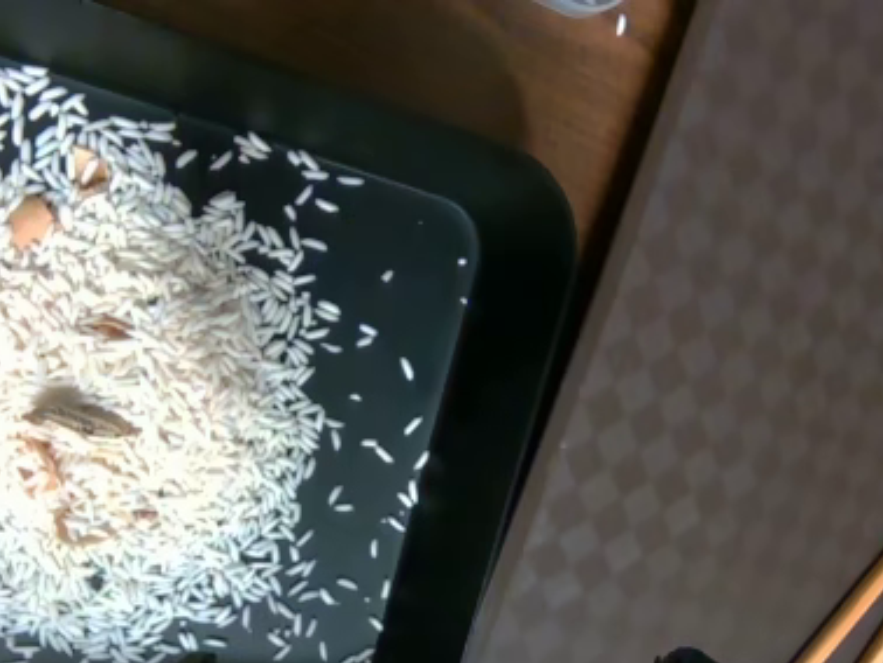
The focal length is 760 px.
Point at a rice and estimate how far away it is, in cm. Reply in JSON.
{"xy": [185, 398], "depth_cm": 20.1}
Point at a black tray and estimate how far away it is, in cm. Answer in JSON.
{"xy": [489, 260], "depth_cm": 21.8}
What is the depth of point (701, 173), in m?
0.238
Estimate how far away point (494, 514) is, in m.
0.203
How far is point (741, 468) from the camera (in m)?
0.267
